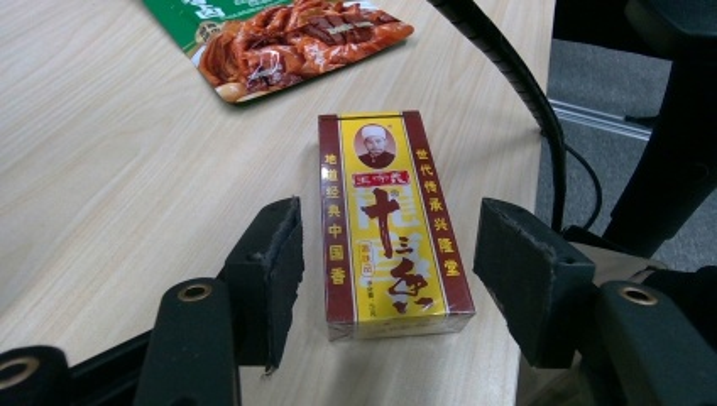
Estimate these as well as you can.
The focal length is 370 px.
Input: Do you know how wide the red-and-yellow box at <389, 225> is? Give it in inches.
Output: To fit around the red-and-yellow box at <389, 225>, the fingers should spread 2.2 in.
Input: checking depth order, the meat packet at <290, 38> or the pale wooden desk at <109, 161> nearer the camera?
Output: Looking at the meat packet at <290, 38> and the pale wooden desk at <109, 161>, the camera sits closer to the pale wooden desk.
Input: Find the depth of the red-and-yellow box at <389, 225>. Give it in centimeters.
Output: The distance from the camera to the red-and-yellow box at <389, 225> is 16.4 cm.
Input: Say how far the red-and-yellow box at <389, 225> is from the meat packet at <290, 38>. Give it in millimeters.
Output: The distance from the red-and-yellow box at <389, 225> to the meat packet at <290, 38> is 187 mm.
